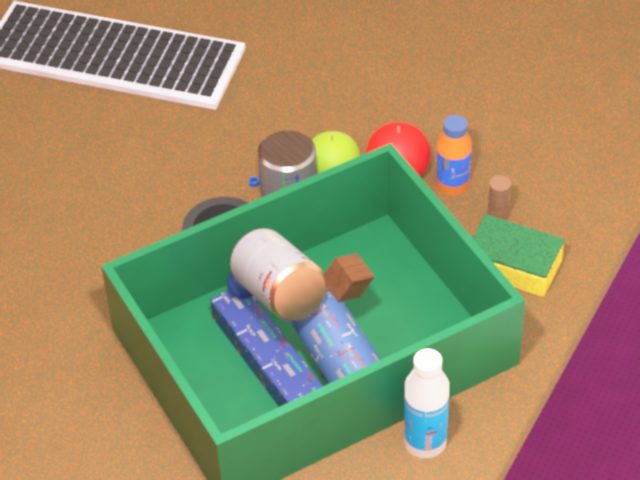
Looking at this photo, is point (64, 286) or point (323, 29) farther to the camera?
point (323, 29)

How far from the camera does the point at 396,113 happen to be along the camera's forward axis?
238.5cm

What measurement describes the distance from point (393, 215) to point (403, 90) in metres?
0.25

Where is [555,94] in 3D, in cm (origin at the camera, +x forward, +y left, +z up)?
(240.2, -32.6, 20.1)

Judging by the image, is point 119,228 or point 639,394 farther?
point 639,394

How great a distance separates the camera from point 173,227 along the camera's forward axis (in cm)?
225.3

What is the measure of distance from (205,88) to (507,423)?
2.229ft

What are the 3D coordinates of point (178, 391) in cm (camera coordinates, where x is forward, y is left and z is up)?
(194.1, 15.8, -16.9)

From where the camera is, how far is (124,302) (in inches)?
79.30

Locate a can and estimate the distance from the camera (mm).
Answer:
[278, 275], 1960 mm

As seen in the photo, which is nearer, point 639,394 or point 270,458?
point 270,458

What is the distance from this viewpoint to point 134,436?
2.03 meters

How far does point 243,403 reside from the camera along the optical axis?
6.746 ft

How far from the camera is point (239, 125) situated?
93.57 inches

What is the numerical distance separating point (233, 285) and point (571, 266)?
0.43 meters

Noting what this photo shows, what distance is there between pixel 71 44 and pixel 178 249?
51.8 centimetres

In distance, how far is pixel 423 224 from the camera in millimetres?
2158

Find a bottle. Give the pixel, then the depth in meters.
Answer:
(454, 156), 2.226 meters

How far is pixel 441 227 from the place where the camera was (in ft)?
6.92
